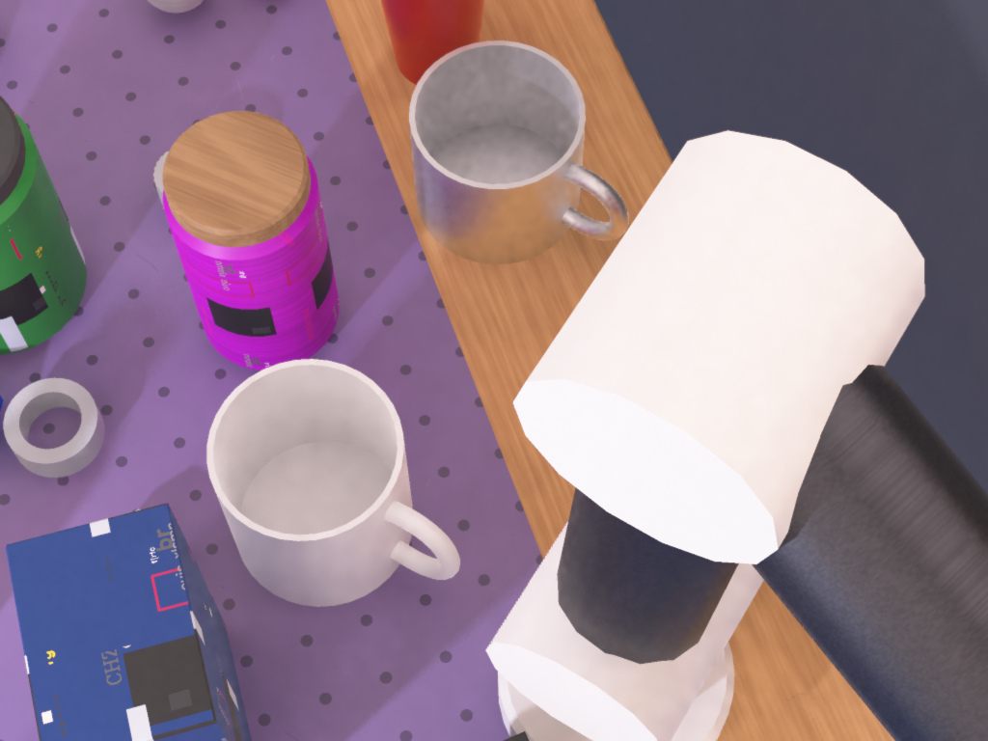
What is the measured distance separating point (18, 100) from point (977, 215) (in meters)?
0.590

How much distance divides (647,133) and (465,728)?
0.355 meters

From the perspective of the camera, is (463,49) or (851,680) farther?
(463,49)

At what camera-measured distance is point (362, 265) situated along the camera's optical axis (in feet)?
3.222

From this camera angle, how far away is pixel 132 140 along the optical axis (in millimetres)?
1017

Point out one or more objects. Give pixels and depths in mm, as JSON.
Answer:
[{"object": "jar", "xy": [252, 238], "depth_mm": 830}]

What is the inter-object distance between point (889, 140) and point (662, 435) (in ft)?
2.656

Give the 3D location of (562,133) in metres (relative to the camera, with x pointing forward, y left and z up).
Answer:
(0.990, -0.038, 0.130)

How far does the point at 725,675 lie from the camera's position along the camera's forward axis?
84.7 centimetres

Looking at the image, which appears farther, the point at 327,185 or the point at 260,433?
the point at 327,185

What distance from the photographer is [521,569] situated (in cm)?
90.7

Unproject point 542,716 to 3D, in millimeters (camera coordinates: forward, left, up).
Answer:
(839, -23, -161)

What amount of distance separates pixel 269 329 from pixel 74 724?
0.864ft

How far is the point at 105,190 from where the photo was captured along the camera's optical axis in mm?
1003

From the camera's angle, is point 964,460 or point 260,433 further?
point 964,460

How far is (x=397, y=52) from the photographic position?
3.333 ft

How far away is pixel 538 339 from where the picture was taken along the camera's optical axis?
96.4cm

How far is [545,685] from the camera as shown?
756 millimetres
